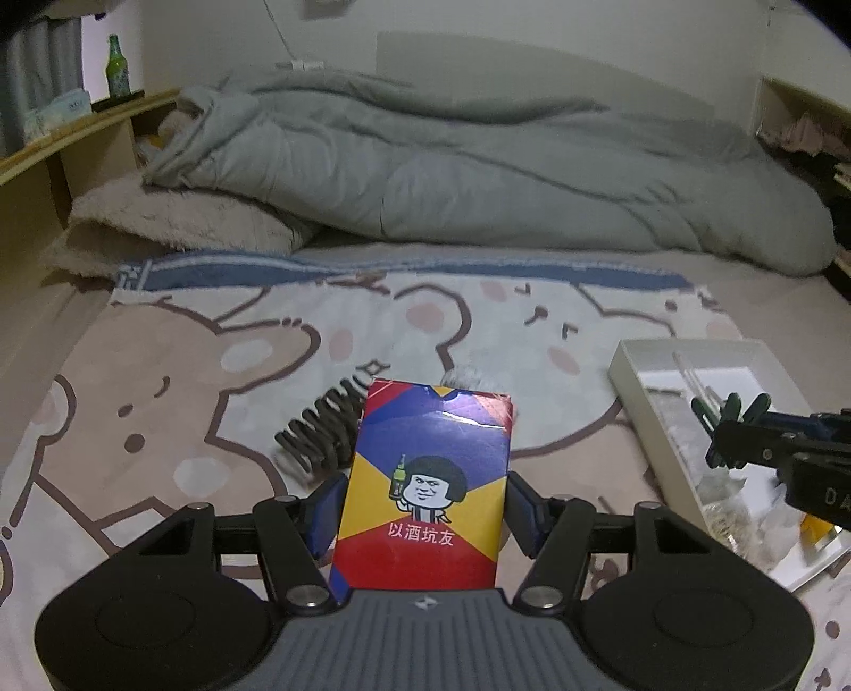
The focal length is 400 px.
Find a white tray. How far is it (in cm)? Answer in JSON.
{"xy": [745, 368], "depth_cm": 44.4}
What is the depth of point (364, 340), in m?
0.454
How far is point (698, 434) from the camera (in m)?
0.345
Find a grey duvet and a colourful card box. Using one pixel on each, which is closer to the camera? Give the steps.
Grey duvet: at (361, 154), depth ~ 59.4 cm
Colourful card box: at (420, 524), depth ~ 12.8 cm
Comparison: 12.8 < 59.4
Answer: colourful card box
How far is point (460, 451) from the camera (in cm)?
14.0
